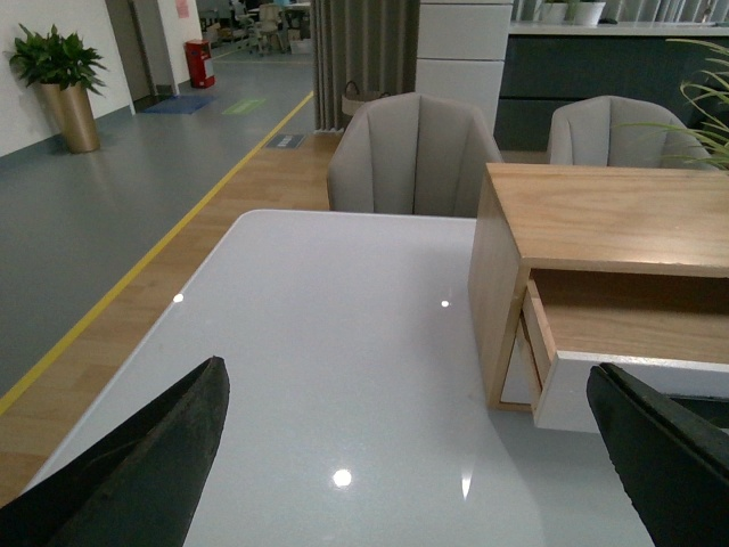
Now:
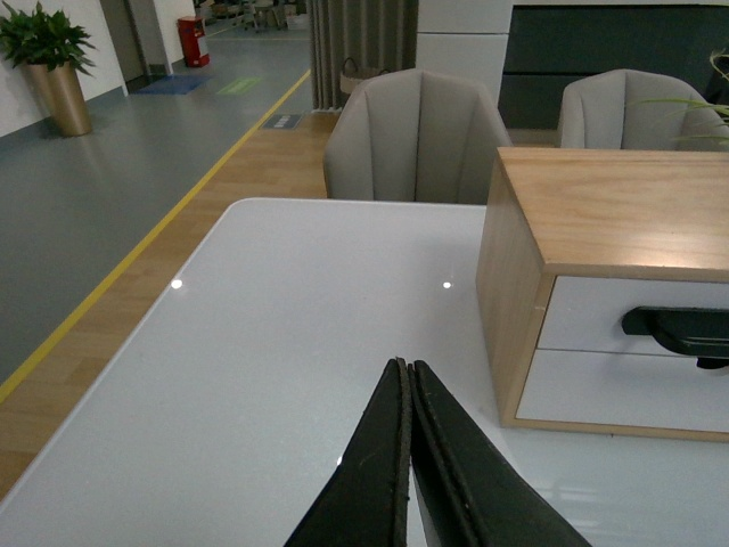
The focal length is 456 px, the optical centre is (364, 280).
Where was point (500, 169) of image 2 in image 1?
[488, 181]
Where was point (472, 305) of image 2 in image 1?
[464, 307]
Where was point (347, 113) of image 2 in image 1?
[350, 133]
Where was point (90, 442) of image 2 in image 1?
[117, 421]
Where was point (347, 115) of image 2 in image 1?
[350, 135]
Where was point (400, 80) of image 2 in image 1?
[400, 103]
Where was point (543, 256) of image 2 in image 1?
[521, 252]
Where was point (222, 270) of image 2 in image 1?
[233, 274]
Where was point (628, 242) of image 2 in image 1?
[594, 241]
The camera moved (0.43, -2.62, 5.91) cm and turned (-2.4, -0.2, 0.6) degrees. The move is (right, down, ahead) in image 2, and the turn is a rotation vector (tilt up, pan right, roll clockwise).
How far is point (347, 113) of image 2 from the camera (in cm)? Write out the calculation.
In image 1: (350, 133)
Lens distortion: small
Corrected for the turn = (350, 133) rotated by (2.4, 0.2, -0.6) degrees = (350, 112)
Shift in x = 350 − 347 = 3 px, too small to triangulate
Depth ≈ 102.1 cm
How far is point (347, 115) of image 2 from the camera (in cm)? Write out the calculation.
In image 1: (350, 135)
Lens distortion: small
Corrected for the turn = (350, 135) rotated by (2.4, 0.2, -0.6) degrees = (350, 114)
Shift in x = 350 − 347 = 3 px, too small to triangulate
Depth ≈ 102.3 cm
